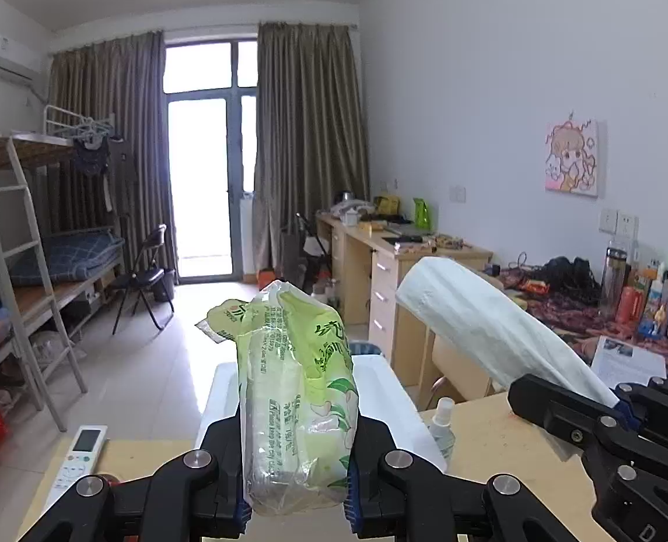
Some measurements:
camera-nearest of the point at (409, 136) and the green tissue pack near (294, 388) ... The green tissue pack near (294, 388).
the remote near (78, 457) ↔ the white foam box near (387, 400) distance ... 1.3 ft.
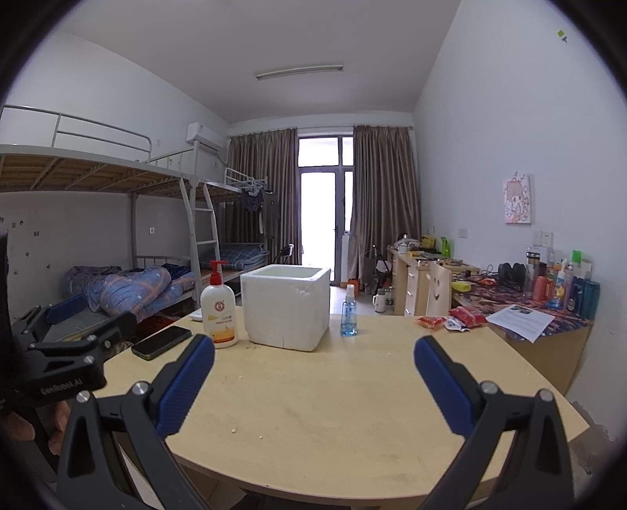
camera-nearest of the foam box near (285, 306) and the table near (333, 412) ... The table.
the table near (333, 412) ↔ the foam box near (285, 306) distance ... 0.8 ft.
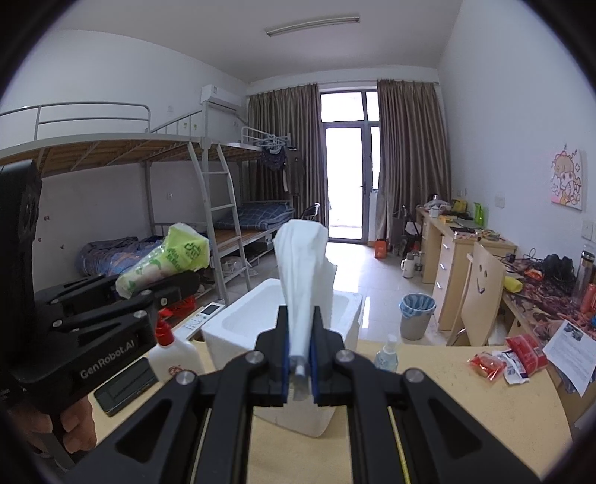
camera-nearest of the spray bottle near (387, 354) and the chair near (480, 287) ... The spray bottle.
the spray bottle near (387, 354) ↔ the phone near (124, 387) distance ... 1.5 ft.
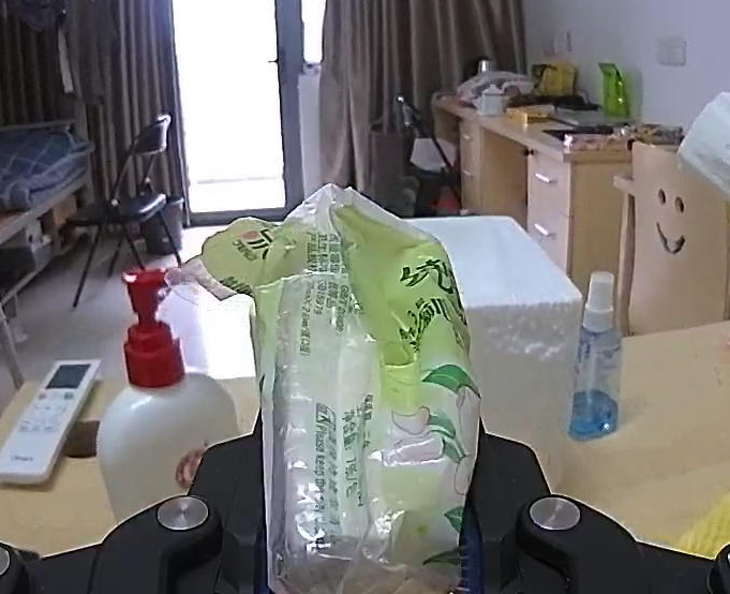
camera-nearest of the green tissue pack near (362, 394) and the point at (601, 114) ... The green tissue pack near (362, 394).
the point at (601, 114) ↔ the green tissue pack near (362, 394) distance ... 8.5 ft.
